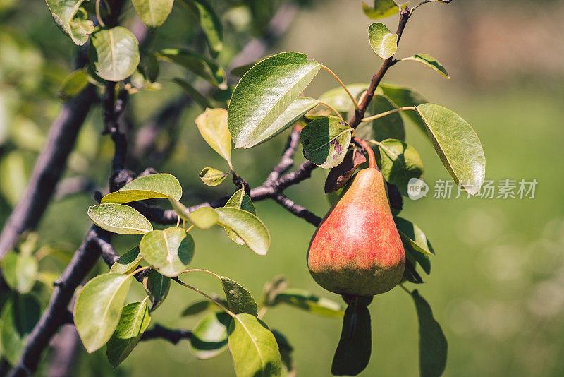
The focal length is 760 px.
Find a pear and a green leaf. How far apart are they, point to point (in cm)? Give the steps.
Pear: at (358, 241), depth ≈ 47.4 cm
Green leaf: at (267, 94), depth ≈ 48.3 cm
Offset in the image plane ≈ 10.9 cm
Depth offset = 48.3 - 47.4 = 0.9 cm
Distance = √(offset in the image plane² + depth offset²) = √(10.9² + 0.9²) = 10.9 cm
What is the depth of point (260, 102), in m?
0.480
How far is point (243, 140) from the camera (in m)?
0.467
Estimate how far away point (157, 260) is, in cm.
42.7
